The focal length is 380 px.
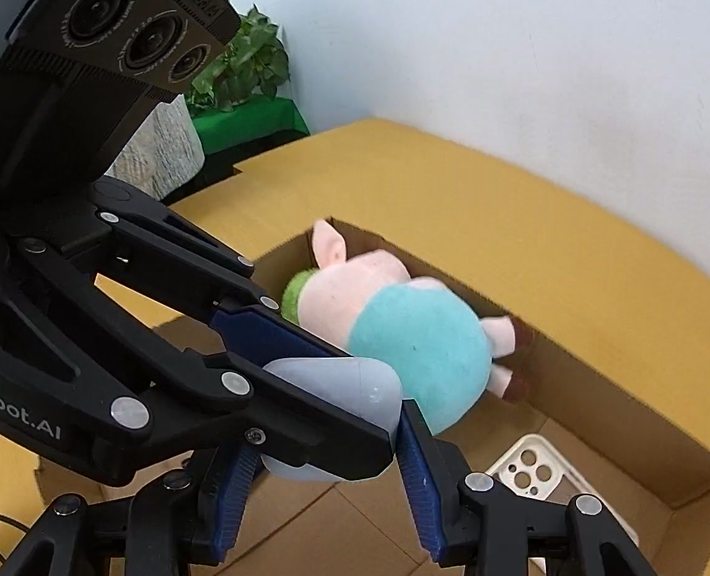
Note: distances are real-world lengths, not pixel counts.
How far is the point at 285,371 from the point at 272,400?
0.020 meters

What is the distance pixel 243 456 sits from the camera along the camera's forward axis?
85 millimetres

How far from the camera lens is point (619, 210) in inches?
20.55

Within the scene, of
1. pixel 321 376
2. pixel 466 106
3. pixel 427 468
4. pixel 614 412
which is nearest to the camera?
pixel 427 468

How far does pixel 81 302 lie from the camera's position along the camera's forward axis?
62 mm

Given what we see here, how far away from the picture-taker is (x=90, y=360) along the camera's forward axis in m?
0.054

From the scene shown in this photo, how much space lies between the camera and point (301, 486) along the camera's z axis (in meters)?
0.248

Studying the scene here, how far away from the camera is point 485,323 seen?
243 millimetres

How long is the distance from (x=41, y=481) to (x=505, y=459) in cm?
33.5

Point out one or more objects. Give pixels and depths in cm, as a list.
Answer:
- brown cardboard box [609, 395]: 21.8 cm
- pink-and-teal plush pig [392, 327]: 24.3 cm
- white rounded plastic case [330, 386]: 10.6 cm

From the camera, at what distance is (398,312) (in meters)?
0.249

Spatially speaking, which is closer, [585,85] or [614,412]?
[614,412]

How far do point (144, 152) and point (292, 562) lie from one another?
0.615m

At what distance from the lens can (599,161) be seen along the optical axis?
1.681ft

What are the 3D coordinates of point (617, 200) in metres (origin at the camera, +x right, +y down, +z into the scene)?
(0.443, -0.152, 0.518)

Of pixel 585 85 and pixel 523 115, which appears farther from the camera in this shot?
pixel 523 115

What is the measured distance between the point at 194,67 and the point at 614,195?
647 millimetres

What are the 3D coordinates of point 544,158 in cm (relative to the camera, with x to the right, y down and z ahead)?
(34.2, -23.4, 59.7)
